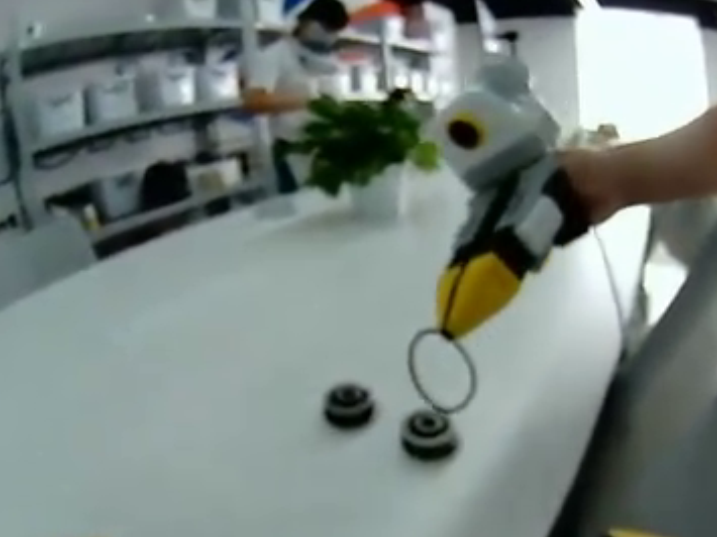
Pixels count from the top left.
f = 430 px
Prompt: Let me know the depth of pixel (408, 457). Use centimeters. Reply in plain English.
Response: Around 29.1 cm.

Prompt: If you measured from the camera, would pixel (295, 418) or pixel (291, 7) be closer? Reply in plain English.
Response: It's pixel (295, 418).

Prompt: Nearer to camera: pixel (200, 301), or pixel (35, 463)? Reply in plain English.
Response: Pixel (35, 463) is in front.

Prompt: Which is more close to camera, pixel (617, 336) or pixel (568, 463)? Reply in plain English.
Response: I'd say pixel (568, 463).

